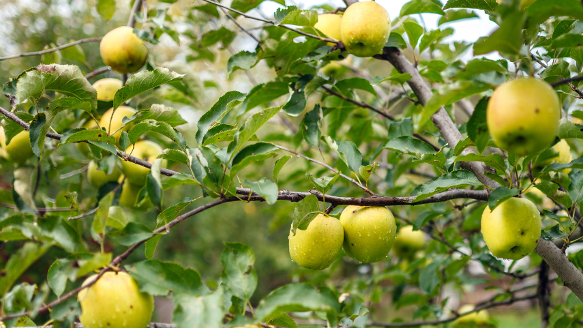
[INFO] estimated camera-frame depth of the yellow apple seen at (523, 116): 506 mm
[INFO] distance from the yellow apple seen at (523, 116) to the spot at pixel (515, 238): 238 mm
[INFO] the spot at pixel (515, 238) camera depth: 709 mm
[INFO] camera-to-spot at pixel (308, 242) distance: 751 mm
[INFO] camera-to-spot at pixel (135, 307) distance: 558 mm
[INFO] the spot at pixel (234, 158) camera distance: 652 mm
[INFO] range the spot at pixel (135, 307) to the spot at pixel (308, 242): 254 mm
